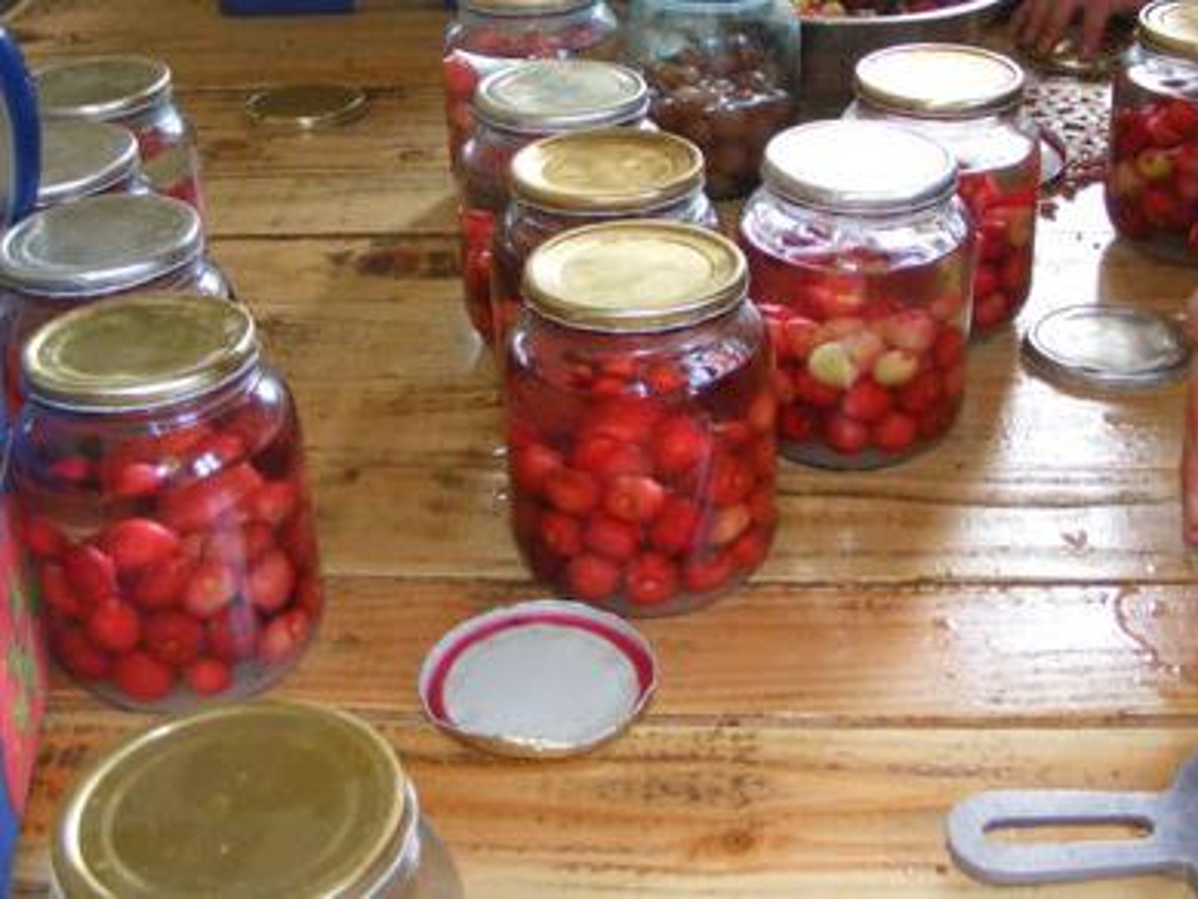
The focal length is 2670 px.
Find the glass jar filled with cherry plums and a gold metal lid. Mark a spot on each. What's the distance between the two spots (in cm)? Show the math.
Glass jar filled with cherry plums: at (164, 503), depth ~ 96.0 cm
Gold metal lid: at (140, 352), depth ~ 97.4 cm
Gap in the image plane ~ 5.6 cm
Depth gap = 97.4 - 96.0 = 1.4 cm
Distance = sqrt(gap in the image plane**2 + depth gap**2) = sqrt(5.6**2 + 1.4**2) = 5.8 cm
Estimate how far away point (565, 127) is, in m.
1.173
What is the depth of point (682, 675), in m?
1.020
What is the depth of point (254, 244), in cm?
136.2
